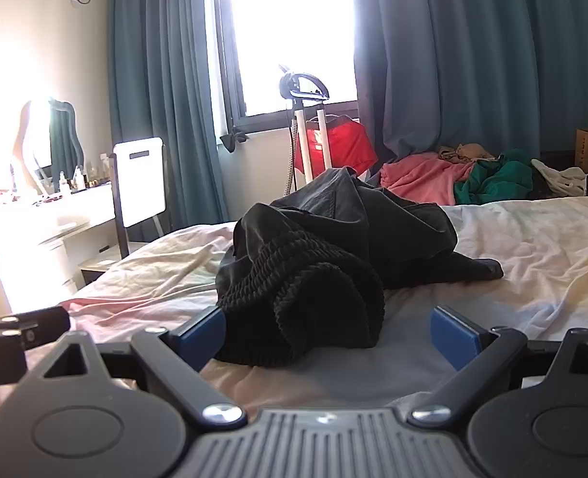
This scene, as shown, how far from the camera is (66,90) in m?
1.662

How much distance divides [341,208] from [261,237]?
5.27 inches

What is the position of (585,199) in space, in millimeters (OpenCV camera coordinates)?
(698, -92, 658)

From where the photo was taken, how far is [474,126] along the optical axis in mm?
1531

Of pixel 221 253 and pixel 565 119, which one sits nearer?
pixel 221 253

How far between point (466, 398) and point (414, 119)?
1714 mm

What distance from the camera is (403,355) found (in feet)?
1.131

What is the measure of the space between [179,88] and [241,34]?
48.0cm

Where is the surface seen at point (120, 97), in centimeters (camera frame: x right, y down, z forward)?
(-113.0, -88.2, 199.5)

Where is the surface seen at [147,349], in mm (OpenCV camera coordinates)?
(-37, 27, 82)

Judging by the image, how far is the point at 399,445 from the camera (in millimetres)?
49

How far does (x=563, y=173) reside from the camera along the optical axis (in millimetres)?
1223

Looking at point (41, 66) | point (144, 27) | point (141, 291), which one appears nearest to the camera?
point (141, 291)

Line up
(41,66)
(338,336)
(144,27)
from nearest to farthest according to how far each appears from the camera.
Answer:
(338,336) → (41,66) → (144,27)

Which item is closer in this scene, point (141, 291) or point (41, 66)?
point (141, 291)

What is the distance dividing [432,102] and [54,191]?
199.2 centimetres

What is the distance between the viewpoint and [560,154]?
141.9 cm

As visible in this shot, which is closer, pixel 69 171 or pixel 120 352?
pixel 120 352

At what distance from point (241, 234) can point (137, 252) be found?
1.432 ft

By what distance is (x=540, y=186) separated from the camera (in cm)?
113.1

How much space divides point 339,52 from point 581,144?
1.333 metres

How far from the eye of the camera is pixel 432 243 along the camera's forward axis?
0.436 m

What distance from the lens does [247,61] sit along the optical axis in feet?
6.315
